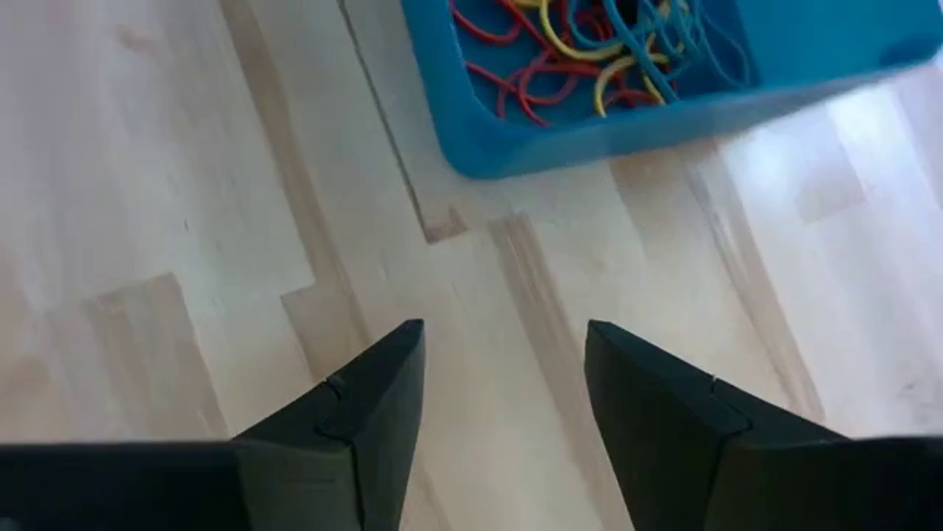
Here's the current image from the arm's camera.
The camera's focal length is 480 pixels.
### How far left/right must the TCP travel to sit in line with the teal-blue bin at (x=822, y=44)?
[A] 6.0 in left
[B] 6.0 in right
[B]

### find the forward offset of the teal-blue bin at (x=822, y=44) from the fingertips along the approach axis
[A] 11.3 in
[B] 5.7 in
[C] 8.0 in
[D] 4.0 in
[B]

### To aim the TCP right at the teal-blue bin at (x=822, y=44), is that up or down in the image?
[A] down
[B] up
[B]

